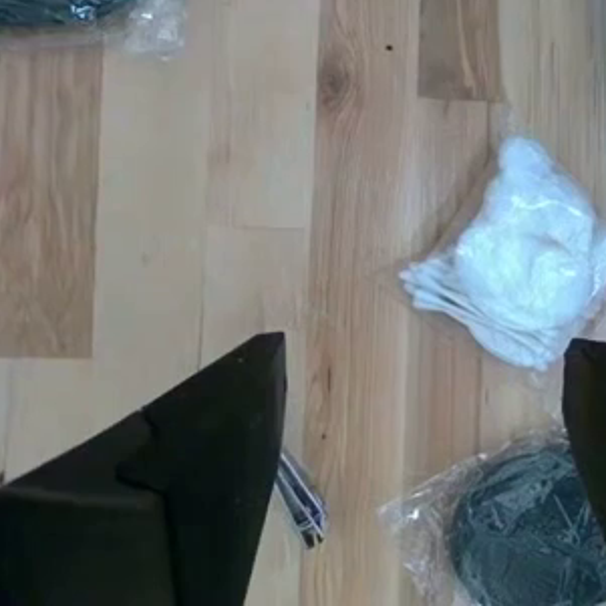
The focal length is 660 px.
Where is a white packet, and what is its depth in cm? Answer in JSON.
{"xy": [524, 264], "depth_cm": 26.5}
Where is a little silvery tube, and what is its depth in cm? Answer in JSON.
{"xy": [298, 494], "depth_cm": 26.5}
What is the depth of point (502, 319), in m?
0.272
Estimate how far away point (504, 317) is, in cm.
27.1
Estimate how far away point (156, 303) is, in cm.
26.8
